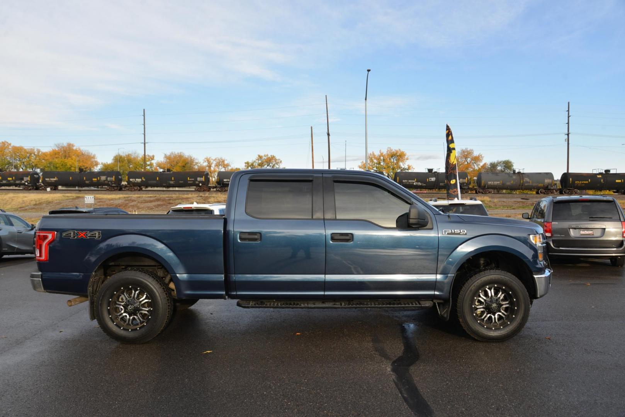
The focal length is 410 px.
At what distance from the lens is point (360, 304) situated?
4789 mm

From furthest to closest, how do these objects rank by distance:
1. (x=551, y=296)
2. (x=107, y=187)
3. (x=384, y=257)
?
1. (x=107, y=187)
2. (x=551, y=296)
3. (x=384, y=257)

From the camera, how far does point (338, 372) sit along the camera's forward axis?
3.99 meters

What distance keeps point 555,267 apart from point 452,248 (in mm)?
7195

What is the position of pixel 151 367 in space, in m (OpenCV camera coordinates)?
(-1.64, 1.62, 4.16)

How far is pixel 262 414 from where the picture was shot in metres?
3.20

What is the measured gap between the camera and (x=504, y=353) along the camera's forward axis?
177 inches

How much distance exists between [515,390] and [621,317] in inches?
135

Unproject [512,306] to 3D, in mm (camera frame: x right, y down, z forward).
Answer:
(2362, 1160, 4809)

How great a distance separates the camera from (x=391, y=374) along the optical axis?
3.93 meters

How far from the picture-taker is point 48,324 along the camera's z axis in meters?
5.71

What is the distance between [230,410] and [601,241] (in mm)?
9278

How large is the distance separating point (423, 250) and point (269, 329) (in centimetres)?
227

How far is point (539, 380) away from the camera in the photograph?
3793 mm

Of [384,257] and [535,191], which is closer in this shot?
[384,257]

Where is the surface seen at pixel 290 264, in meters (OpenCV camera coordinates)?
(-0.25, 0.65, 4.68)

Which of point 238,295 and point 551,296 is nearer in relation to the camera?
point 238,295

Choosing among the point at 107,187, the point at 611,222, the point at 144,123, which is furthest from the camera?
the point at 144,123

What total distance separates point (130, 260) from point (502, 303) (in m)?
4.51

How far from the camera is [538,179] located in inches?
1813

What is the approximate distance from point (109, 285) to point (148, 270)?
1.47 ft

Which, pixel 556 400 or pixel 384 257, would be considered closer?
pixel 556 400

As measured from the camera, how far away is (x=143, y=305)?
484 cm
